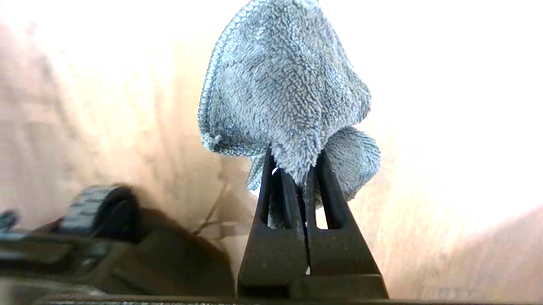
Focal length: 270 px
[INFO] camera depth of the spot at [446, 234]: 0.545 meters.
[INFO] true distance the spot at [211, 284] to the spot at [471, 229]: 0.507 meters.
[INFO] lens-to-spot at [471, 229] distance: 0.530 meters.
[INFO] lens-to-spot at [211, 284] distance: 0.481 meters.
